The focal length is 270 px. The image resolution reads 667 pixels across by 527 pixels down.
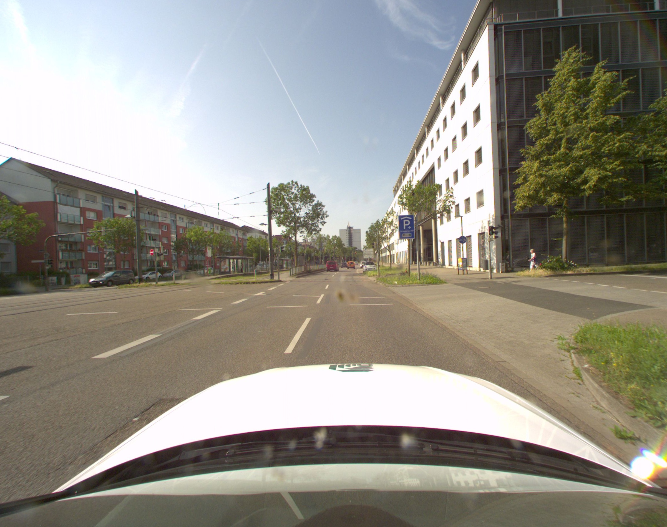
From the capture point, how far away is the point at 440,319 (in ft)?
22.9

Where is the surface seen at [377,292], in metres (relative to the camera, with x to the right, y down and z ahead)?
(2.33, 1.47, 14.01)

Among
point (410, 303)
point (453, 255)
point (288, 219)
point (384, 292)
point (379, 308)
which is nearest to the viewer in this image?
point (379, 308)

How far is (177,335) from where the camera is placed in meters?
6.18

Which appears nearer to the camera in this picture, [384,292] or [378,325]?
[378,325]

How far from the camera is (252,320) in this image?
7576 mm

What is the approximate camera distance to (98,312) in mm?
9587

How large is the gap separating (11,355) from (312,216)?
2741cm

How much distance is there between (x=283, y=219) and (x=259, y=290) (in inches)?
628

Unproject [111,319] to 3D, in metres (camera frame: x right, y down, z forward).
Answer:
(-6.42, 1.59, 8.21)

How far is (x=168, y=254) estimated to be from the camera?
62081 mm

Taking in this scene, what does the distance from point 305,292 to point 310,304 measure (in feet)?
15.1

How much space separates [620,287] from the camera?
32.5 ft

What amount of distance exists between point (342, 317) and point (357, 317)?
44cm

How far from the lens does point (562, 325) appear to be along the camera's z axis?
17.9 ft

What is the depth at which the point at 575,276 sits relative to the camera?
14.0 meters

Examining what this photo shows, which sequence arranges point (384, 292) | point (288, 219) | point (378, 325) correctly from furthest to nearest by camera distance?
point (288, 219)
point (384, 292)
point (378, 325)

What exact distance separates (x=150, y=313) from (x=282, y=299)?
15.1ft

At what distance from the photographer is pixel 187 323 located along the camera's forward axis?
7.33m

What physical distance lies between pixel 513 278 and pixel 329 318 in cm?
1324

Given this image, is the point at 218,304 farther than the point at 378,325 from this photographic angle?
Yes

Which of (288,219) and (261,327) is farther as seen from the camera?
(288,219)

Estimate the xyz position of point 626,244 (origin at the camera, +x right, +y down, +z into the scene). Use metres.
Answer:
(21.32, -1.32, 18.45)
